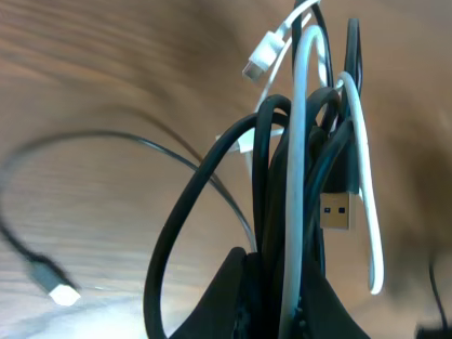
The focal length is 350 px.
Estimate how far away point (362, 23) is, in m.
0.467
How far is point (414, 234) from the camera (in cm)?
45.2
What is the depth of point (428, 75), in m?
0.506
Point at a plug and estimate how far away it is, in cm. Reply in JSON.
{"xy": [48, 274], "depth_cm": 28.3}
